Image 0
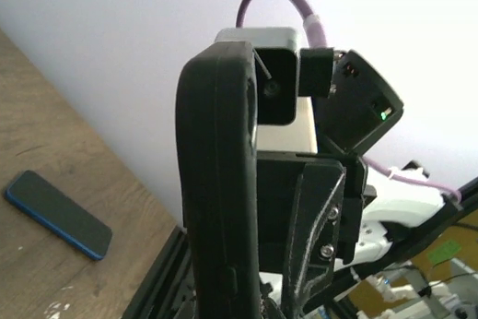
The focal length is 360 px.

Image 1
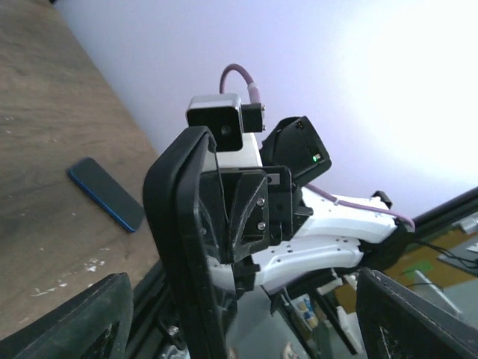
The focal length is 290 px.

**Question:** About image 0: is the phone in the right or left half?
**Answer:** left

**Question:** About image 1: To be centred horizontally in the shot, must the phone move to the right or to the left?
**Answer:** right

